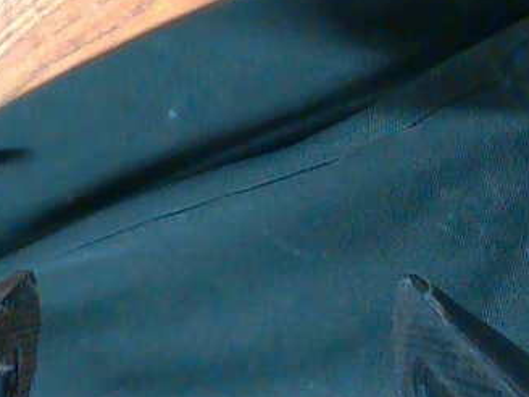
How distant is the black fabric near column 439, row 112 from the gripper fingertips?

~13.5 cm

